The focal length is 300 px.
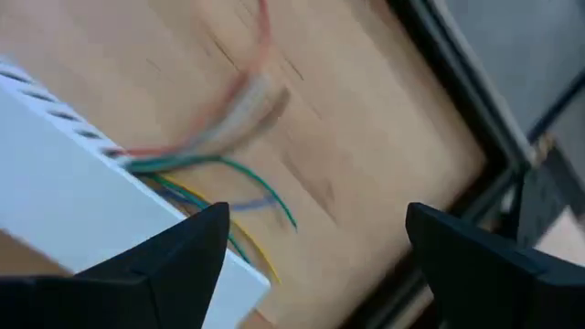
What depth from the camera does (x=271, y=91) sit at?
0.208 metres

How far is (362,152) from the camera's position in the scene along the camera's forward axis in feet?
0.763

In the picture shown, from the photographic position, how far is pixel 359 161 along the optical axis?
0.763ft

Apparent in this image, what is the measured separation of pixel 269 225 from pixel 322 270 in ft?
0.192

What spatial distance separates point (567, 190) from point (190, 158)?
0.357 meters

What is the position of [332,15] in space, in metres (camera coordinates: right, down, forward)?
(0.028, -0.109, 0.215)

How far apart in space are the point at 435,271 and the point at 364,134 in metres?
0.154

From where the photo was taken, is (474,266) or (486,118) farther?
(486,118)

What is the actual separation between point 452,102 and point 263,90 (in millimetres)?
163

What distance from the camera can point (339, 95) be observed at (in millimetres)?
223

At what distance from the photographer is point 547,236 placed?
294mm

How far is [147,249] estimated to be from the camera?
67mm

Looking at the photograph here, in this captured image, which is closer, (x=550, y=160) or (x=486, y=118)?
(x=486, y=118)

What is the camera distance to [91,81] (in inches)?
6.98

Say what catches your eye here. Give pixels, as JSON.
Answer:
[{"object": "cables", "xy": [187, 160]}]

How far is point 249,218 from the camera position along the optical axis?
21.3 centimetres

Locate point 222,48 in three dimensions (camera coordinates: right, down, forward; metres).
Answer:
(-0.047, -0.078, 0.197)

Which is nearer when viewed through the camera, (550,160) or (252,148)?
(252,148)
